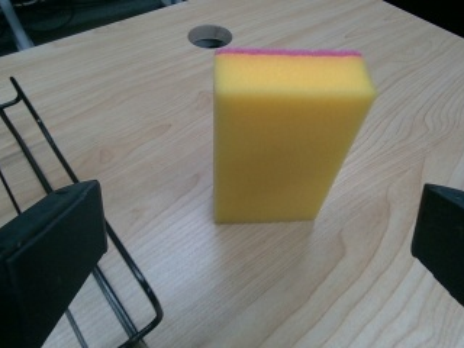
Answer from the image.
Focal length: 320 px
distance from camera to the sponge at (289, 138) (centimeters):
14.9
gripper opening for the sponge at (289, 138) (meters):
0.066
